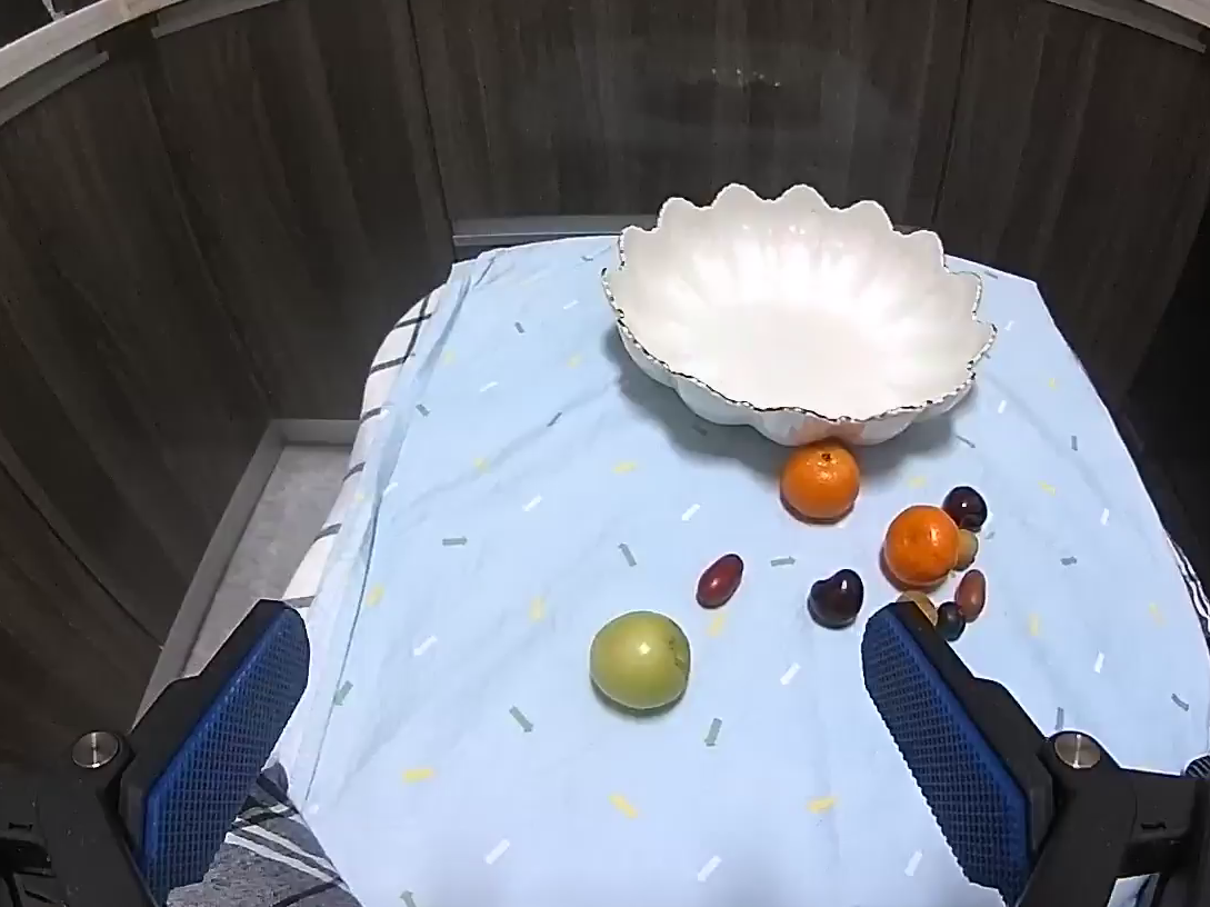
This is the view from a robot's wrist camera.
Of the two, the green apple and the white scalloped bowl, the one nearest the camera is the green apple.
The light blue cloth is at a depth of 0.290 meters.
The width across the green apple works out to 0.048 meters.
